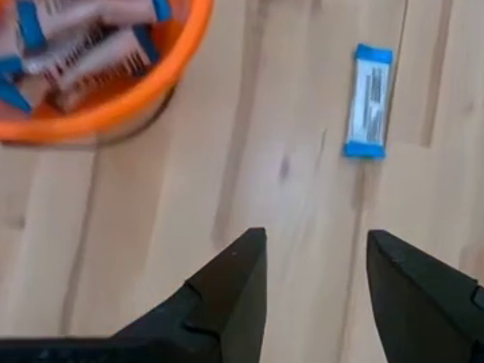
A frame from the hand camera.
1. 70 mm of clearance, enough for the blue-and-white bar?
yes
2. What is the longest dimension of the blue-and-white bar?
approximately 96 mm
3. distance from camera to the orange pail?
approximately 270 mm
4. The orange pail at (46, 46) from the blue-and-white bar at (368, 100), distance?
approximately 240 mm
